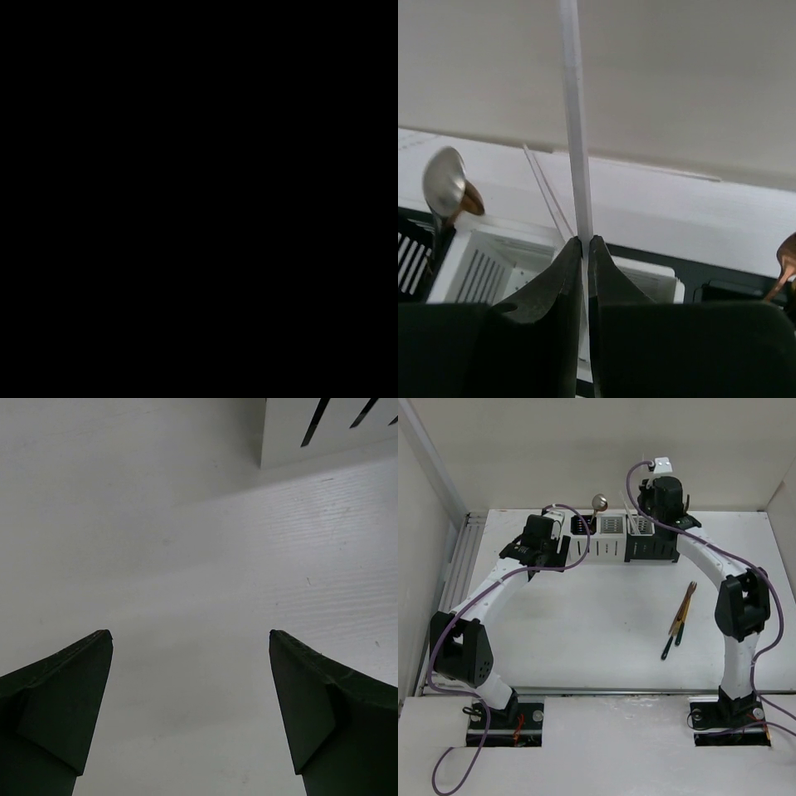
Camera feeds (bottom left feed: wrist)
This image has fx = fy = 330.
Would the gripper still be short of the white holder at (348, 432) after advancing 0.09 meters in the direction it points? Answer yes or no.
Yes
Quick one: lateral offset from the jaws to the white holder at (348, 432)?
Right: 0.112 meters
